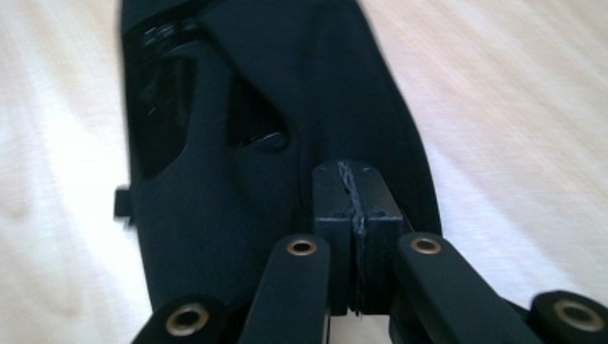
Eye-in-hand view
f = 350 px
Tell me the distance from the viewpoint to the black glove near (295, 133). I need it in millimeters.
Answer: Around 110 millimeters.
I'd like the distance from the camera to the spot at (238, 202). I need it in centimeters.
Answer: 10.0 centimeters or so.
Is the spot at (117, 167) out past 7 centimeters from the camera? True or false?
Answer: True
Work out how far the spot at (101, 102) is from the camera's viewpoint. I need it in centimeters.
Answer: Depth: 13.7 centimeters.
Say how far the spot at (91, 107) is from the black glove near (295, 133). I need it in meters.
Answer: roughly 0.084 meters
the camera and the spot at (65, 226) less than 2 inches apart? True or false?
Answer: False
